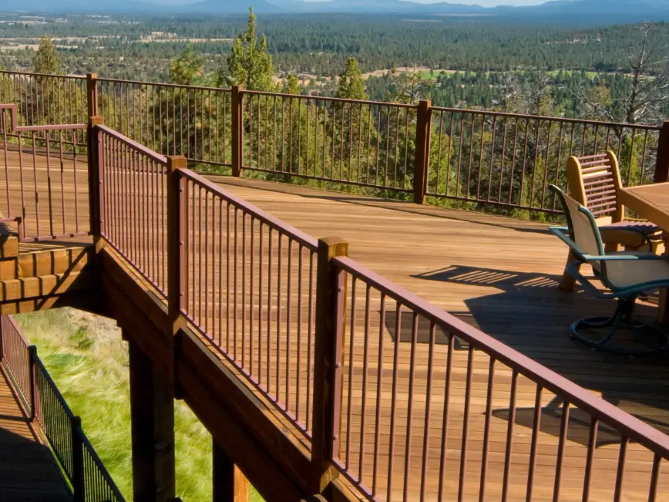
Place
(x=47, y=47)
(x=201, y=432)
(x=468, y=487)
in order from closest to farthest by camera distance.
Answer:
(x=468, y=487) < (x=201, y=432) < (x=47, y=47)

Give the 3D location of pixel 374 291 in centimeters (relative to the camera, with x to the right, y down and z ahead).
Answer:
(28, 30, 648)

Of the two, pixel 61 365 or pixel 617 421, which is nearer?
pixel 617 421

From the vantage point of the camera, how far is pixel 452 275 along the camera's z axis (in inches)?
287

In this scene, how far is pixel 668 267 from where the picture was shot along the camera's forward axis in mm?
5771

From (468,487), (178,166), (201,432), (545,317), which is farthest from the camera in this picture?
(201,432)

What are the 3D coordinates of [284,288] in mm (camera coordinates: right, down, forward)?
(-368, 266, 6399)

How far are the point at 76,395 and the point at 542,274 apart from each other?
12082 mm

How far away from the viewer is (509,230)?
9.10 metres

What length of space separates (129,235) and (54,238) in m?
1.21

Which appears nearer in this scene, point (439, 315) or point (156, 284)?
point (439, 315)

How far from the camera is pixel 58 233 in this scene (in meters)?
7.66

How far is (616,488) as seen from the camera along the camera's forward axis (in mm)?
2287

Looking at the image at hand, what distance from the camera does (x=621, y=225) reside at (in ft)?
23.5

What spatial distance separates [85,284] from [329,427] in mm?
4266

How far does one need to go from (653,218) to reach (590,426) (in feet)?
12.4

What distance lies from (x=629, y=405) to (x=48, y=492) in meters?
8.10

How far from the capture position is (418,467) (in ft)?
12.8

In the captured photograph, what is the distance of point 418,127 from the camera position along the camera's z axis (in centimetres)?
993

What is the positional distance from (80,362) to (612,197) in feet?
45.1

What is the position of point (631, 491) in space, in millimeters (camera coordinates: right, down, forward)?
(1261, 1022, 3836)

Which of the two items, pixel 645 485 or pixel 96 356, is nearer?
pixel 645 485

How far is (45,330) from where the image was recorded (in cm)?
2009
